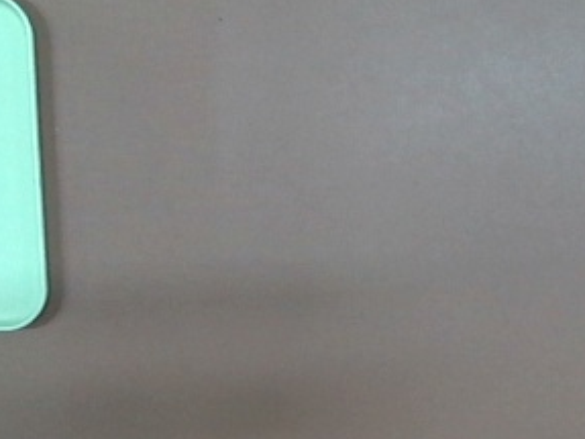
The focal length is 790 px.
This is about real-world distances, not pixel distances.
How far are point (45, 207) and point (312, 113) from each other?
0.749 ft

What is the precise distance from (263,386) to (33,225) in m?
0.227

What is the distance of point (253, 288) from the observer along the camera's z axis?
2.101 ft

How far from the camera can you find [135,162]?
2.111 feet

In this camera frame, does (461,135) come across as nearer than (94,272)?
Yes

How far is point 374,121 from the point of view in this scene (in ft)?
2.033

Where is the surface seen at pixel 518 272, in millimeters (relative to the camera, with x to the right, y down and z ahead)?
(180, 42, 615)

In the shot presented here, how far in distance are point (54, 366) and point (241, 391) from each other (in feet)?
0.518

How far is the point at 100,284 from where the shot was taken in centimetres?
65.4

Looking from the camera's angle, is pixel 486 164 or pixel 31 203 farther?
pixel 31 203

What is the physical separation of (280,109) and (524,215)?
20.9 cm

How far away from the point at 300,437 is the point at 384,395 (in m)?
0.079

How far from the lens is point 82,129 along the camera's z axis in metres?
0.646

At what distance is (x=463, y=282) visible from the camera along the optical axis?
0.621m

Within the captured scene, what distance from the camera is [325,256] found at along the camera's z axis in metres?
0.632

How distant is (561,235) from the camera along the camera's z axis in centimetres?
60.9

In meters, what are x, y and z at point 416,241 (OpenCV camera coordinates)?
(0.099, 0.018, 0.623)

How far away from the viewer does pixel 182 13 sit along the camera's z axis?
63.1cm

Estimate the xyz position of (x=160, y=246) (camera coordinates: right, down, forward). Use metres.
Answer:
(-0.105, 0.022, 0.646)

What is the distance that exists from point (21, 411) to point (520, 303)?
0.424m

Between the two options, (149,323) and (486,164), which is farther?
(149,323)
